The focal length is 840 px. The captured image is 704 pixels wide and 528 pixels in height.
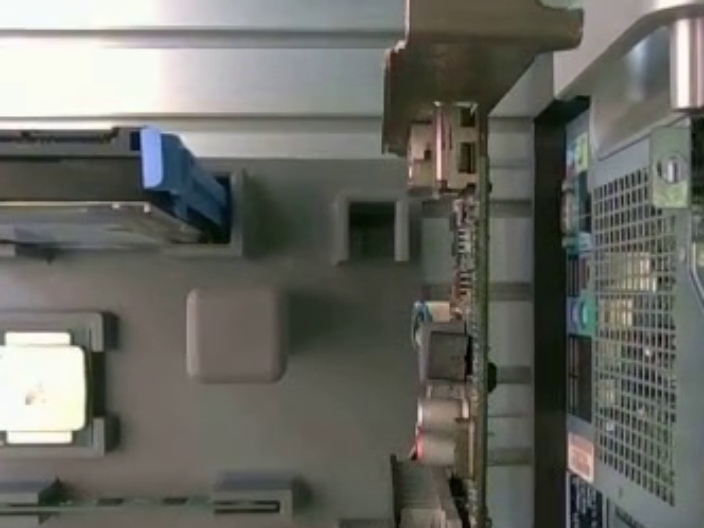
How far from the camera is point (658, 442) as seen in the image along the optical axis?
267mm

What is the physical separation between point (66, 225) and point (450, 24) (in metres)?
0.205

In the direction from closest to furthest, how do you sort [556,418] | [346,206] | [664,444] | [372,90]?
[664,444]
[346,206]
[556,418]
[372,90]

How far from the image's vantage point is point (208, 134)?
0.401 m

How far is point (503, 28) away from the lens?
118 millimetres

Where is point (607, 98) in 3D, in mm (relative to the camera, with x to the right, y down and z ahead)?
(100, -64, 327)

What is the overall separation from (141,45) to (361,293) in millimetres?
155

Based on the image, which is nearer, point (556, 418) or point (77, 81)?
point (556, 418)

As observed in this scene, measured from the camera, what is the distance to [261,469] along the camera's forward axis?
389 millimetres

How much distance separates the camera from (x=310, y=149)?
15.74 inches

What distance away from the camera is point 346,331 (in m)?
0.391

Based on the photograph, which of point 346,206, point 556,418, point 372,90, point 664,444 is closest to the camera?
point 664,444

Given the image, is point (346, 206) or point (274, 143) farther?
point (274, 143)

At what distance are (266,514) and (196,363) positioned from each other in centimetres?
13.9

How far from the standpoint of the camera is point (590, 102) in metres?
0.347

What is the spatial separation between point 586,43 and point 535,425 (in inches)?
6.73

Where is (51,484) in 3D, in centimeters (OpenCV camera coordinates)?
(-13.5, 10.0, 37.7)

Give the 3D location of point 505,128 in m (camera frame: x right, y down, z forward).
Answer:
(0.074, -0.064, 0.401)

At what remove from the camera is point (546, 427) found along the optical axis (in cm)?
37.7

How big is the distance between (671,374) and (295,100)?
0.725 feet

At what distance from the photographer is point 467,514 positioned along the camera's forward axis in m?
0.142

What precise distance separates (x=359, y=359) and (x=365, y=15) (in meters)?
0.162
